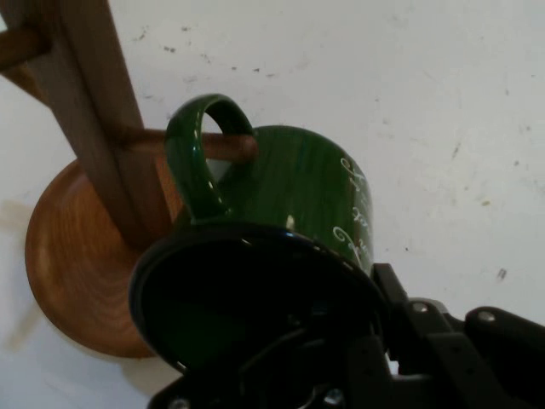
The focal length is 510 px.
So how far away from us is the spot at pixel (31,359) in this picture? -> 31.0 cm
In this picture, how far from the camera is the spot at pixel (102,243)? -> 32.5 cm
What is the direct line distance between the spot at pixel (19,232) and the spot at pixel (431,257)? -> 27.5 cm
what is distance of the spot at pixel (431,257) to the camera -> 34.8 cm
Estimate depth: the spot at pixel (19,232). -> 34.4 cm
What is the depth value of the spot at pixel (443,242)? -> 35.3 cm
